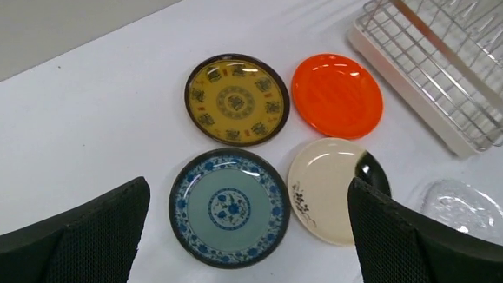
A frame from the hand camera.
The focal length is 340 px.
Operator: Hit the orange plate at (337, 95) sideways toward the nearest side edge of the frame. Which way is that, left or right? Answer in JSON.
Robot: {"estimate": "right"}
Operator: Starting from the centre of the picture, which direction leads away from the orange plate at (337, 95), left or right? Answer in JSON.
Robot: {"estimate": "left"}
